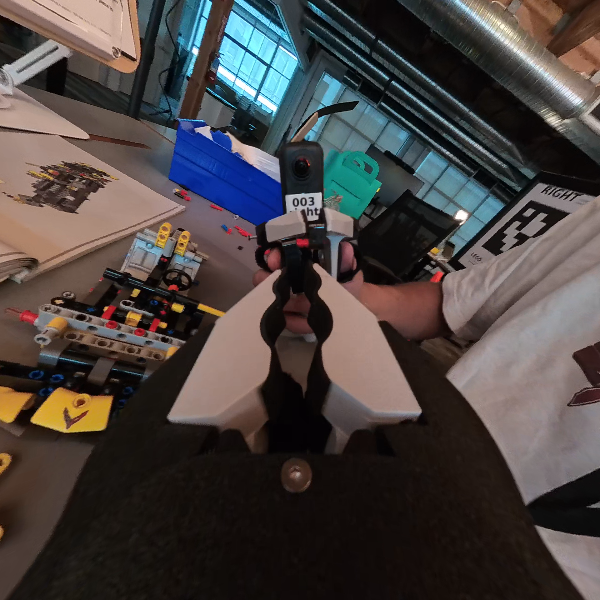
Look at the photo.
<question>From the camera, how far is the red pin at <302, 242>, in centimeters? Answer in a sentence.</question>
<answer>The red pin at <302, 242> appears at a camera distance of 13.1 centimeters.</answer>
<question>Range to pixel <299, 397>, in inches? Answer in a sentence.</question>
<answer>The distance between the lens and pixel <299, 397> is 8.8 inches.</answer>
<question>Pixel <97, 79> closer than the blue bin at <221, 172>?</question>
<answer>No</answer>
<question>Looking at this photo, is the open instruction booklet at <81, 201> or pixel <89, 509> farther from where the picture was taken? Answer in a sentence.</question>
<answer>In terms of distance to the camera, between the open instruction booklet at <81, 201> and pixel <89, 509> the larger belongs to the open instruction booklet at <81, 201>.</answer>
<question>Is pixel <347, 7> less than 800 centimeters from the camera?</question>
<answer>Yes</answer>
